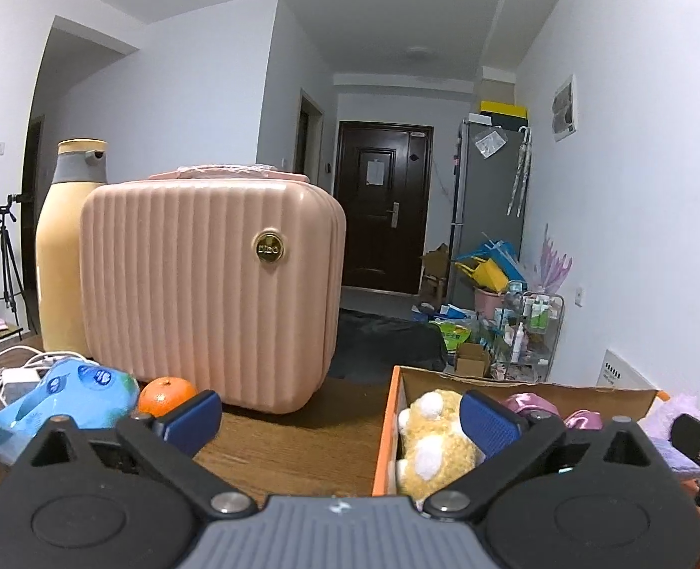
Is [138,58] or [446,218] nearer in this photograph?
[138,58]

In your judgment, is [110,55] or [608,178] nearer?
[608,178]

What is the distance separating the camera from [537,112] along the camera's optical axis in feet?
7.64

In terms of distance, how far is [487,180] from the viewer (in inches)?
105.48

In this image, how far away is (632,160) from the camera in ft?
3.57

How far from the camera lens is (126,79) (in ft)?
8.37

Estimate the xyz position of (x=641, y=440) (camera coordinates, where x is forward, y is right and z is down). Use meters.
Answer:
(0.072, 0.080, 0.041)

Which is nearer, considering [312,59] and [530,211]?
[530,211]

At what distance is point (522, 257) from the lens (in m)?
2.60

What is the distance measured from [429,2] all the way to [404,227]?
2.78 m

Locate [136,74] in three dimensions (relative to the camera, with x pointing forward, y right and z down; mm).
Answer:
(2525, -1857, -1880)

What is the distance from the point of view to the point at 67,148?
0.39 meters

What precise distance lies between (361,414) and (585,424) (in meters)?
0.24

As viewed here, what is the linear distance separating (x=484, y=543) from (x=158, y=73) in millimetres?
3456

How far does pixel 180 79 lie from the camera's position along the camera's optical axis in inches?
97.28

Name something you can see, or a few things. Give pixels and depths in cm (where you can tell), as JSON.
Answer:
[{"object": "cream bottle", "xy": [66, 248], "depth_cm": 38.9}, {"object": "pink ribbed case", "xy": [209, 293], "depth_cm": 33.9}, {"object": "orange cardboard box", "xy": [386, 433], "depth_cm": 23.7}, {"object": "blue wipes pack", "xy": [68, 403], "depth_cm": 22.8}, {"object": "white charger", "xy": [18, 375]}, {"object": "yellow plush toy", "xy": [436, 443], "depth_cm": 22.8}]

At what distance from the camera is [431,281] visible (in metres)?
4.37

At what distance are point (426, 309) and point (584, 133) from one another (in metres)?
1.95
